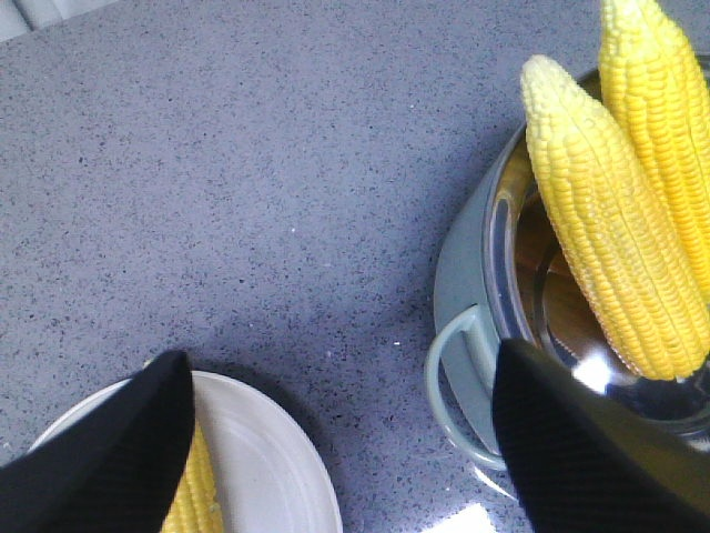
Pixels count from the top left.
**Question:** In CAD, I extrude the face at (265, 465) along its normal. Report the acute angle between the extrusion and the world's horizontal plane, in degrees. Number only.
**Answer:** 73

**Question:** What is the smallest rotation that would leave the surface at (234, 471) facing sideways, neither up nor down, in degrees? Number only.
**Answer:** 83

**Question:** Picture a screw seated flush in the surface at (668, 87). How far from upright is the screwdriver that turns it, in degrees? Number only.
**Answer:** 37

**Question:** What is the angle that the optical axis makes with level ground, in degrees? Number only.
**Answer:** 71

